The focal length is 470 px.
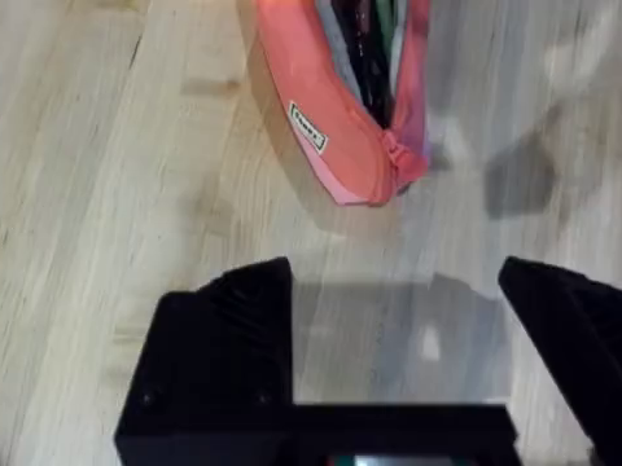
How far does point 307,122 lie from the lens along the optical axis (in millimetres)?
315

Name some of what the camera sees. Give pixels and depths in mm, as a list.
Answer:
- unreadable white tag [310, 127]: 316 mm

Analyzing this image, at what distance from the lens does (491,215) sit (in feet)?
1.135

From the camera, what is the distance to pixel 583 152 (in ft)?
1.165

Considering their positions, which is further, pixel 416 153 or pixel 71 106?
pixel 71 106

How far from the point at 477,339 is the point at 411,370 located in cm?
5.0

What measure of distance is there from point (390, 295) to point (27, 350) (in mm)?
261

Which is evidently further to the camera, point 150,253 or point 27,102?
point 27,102

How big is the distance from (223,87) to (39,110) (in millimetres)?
147

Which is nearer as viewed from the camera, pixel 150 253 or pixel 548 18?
pixel 150 253

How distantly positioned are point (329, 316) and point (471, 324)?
0.319ft

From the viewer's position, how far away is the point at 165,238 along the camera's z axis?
343mm

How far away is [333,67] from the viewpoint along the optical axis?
28.0cm

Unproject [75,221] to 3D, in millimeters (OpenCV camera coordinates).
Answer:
(-176, -8, 346)

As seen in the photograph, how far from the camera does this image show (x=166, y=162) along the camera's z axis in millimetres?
354

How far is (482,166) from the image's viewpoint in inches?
13.90

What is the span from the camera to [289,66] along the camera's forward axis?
30.3 centimetres

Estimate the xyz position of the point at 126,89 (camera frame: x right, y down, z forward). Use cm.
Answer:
(-14.5, -11.3, 36.6)
